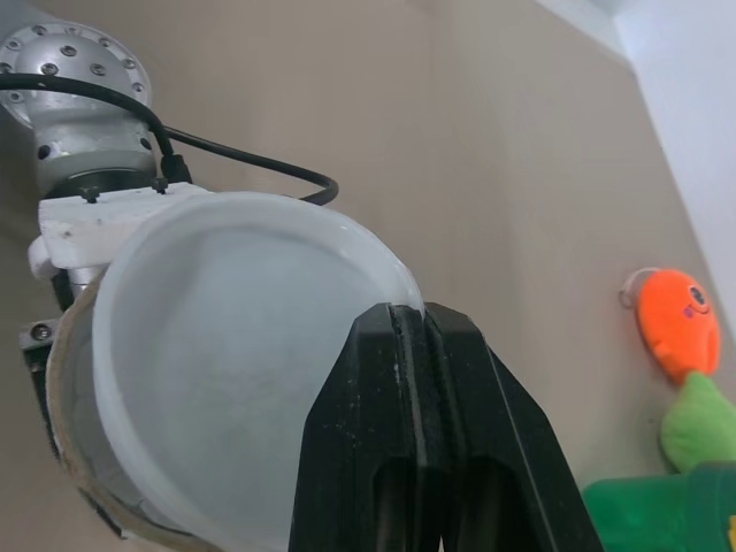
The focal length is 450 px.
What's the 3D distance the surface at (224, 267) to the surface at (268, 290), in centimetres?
1.1
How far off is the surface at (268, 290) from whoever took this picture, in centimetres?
10.3
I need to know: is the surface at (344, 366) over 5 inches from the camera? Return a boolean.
false
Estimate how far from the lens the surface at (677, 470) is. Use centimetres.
37.0
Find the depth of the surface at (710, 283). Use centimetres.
52.4
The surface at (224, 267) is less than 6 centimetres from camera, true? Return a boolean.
false
